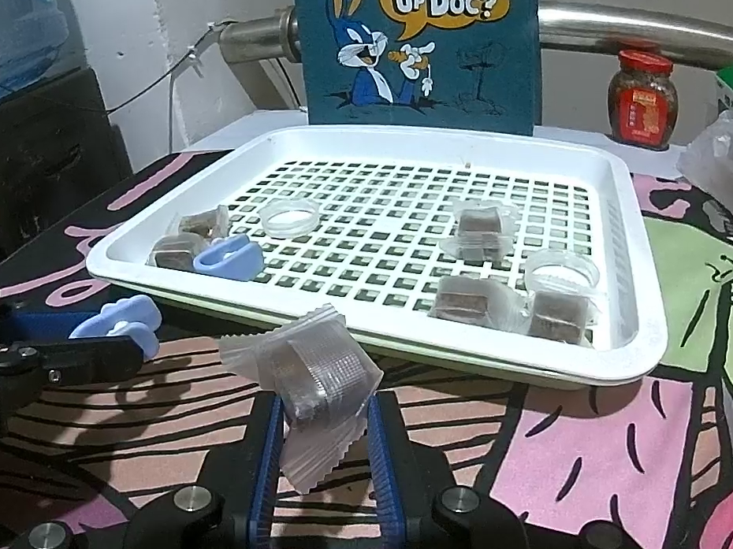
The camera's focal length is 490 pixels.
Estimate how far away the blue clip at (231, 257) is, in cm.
28.1
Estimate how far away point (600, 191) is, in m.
0.32
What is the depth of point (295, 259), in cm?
29.1
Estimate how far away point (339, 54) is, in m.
0.50
